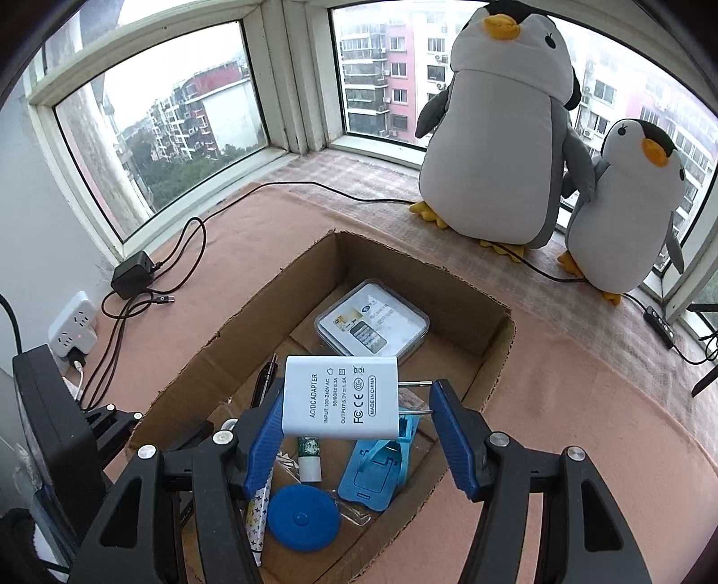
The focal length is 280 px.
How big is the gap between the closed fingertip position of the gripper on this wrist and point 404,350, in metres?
0.080

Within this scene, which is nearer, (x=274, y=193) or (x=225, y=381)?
(x=225, y=381)

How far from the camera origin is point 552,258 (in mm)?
288

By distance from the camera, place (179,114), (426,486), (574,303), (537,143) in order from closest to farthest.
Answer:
(426,486) → (537,143) → (574,303) → (179,114)

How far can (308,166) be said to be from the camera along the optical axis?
18.20 inches

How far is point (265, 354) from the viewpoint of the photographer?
0.234m

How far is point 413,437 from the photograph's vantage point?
7.34 inches

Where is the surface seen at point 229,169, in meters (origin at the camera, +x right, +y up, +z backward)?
(-0.255, 0.277, -0.447)

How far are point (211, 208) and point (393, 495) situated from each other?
1.602 feet

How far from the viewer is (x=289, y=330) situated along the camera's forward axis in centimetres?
24.7

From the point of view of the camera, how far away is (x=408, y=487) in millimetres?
155

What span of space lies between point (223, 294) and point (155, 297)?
0.393ft

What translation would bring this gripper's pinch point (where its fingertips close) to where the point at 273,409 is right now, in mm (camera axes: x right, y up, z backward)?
(-32, 2, 38)

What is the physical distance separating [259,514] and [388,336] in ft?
0.527

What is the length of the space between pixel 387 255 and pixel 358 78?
16.44 inches

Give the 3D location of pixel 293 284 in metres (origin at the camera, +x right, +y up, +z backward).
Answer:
(-0.055, 0.022, -0.226)

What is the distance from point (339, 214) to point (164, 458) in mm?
340

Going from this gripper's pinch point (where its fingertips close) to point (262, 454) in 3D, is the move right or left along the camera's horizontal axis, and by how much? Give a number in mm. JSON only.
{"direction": "left", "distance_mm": 31}

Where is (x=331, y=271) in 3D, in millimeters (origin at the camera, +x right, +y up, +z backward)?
(-27, 37, -255)

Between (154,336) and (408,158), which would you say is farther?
(408,158)

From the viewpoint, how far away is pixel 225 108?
36.9 centimetres

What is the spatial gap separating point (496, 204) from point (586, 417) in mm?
231

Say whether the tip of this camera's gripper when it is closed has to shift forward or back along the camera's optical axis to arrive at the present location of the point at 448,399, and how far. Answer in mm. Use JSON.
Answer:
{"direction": "back", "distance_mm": 34}

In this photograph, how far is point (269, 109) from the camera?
0.421m

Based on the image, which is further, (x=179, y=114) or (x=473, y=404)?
(x=179, y=114)

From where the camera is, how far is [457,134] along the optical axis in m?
0.234

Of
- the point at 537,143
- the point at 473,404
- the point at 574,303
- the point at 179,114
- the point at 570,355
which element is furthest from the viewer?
the point at 179,114
